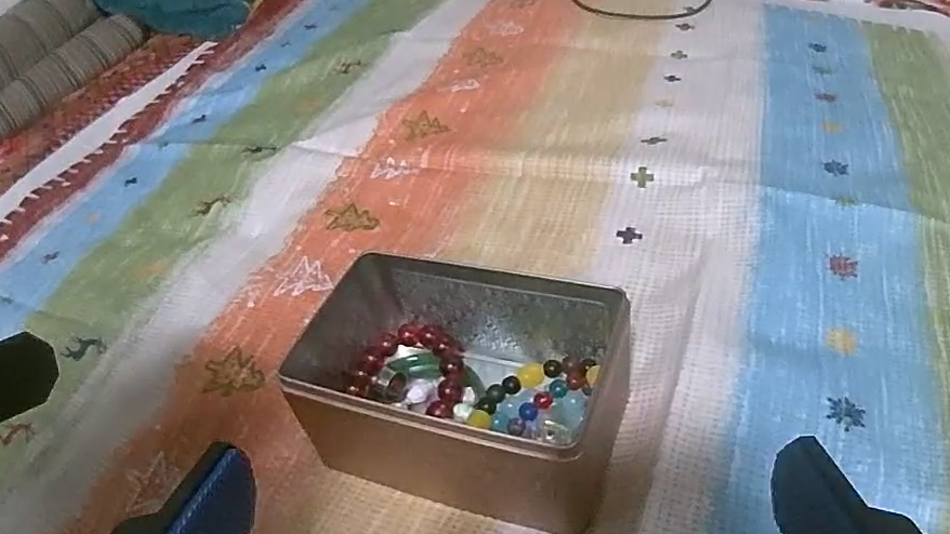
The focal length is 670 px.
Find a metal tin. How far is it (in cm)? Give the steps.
Location: (499, 312)
Endpoints: (427, 497), (481, 269)
Size in the image = √((481 - 427)² + (497 - 269)²) = 234 px
Real size ≈ 11.2 cm
Depth = focal length · real size / size in the image = 670 · 11.2 / 234 = 32.1 cm
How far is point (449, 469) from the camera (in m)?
0.27
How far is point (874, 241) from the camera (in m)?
0.39
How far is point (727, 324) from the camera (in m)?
0.36
